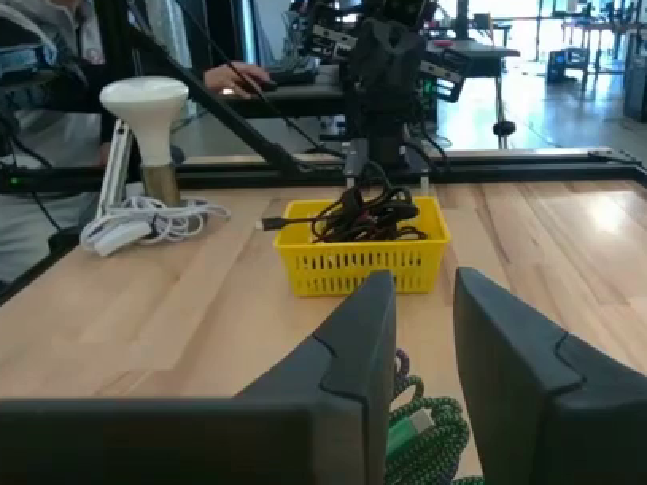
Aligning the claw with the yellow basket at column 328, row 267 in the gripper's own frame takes 6 centimeters left and 16 centimeters down.
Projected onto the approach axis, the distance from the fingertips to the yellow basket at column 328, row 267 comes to 31 centimeters.
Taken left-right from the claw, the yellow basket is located 6 centimeters left.
